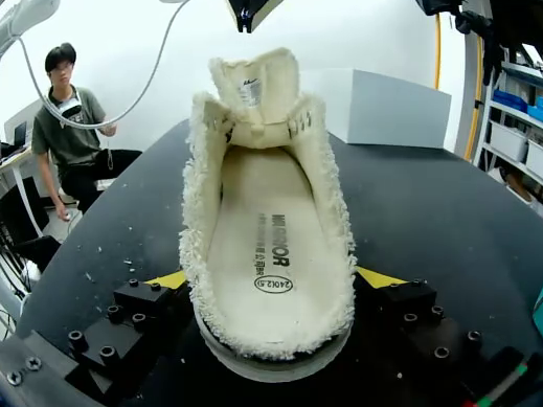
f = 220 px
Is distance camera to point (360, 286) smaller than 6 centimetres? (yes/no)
No.
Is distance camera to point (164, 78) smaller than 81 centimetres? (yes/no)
No.
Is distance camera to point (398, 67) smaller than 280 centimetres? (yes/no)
Yes.
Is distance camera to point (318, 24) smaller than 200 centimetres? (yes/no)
Yes.
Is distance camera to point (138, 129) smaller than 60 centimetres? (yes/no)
No.
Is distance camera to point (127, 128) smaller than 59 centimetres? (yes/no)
No.
